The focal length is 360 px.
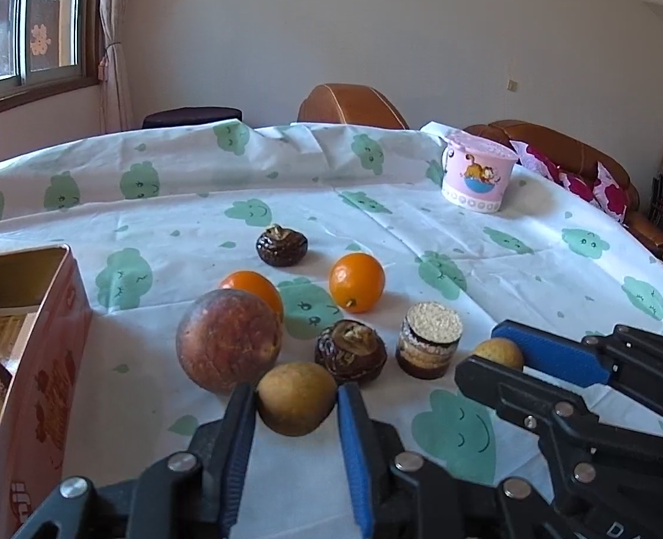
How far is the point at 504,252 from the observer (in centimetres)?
34.7

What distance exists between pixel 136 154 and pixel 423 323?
1.142 feet

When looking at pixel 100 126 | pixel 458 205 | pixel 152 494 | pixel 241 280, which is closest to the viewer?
pixel 152 494

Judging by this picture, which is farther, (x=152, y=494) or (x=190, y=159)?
(x=190, y=159)

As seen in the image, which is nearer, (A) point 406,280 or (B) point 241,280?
(B) point 241,280

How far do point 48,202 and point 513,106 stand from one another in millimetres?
3092

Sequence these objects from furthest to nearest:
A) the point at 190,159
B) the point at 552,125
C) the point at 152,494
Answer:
the point at 552,125 > the point at 190,159 > the point at 152,494

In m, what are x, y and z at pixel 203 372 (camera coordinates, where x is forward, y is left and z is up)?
(0.140, 0.054, -0.043)

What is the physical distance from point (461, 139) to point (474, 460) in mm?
408

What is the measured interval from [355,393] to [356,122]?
4.373 feet

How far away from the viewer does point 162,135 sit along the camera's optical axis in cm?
37.2

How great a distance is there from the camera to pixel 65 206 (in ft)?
0.989

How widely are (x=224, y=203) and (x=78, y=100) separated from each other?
197.6 cm

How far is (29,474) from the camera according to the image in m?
0.079

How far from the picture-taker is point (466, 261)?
31.0 cm

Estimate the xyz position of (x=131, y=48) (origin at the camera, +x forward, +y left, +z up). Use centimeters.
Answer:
(184.9, 129.9, 156.0)

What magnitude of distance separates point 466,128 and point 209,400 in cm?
285.3

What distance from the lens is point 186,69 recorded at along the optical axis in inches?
80.42

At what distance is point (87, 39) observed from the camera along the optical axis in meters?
1.482

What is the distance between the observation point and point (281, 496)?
121mm

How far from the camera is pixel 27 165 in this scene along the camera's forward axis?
0.290 meters

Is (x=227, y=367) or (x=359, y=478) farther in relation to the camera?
(x=227, y=367)

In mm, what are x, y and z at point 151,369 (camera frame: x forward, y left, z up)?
(164, 92, -50)
